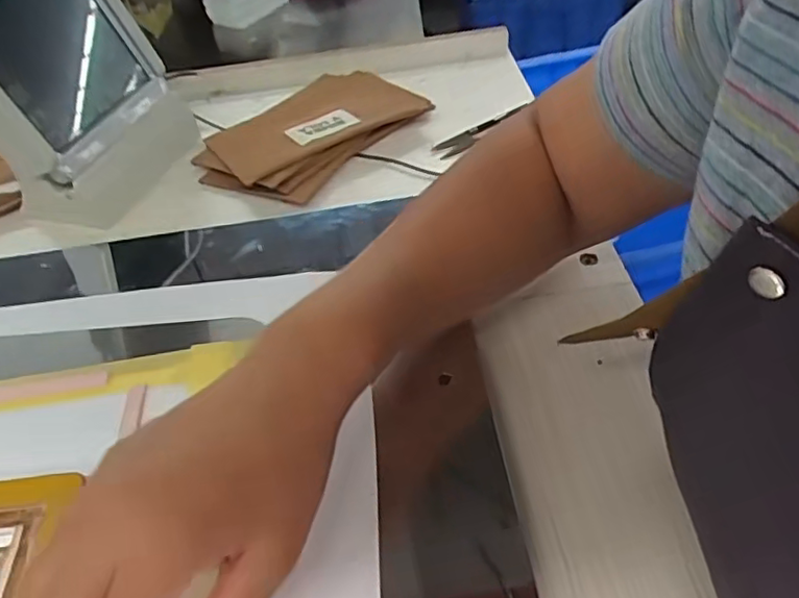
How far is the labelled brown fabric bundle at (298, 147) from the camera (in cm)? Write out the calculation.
Endpoints: (222, 188), (407, 90)
Physical size ≈ 19.2 cm
Size in the image = √((407 - 222)² + (188 - 90)²) = 209 px
Focal length ≈ 630 px
Depth = focal length × physical size / size in the image = 630 × 19.2 / 209 = 57.9 cm
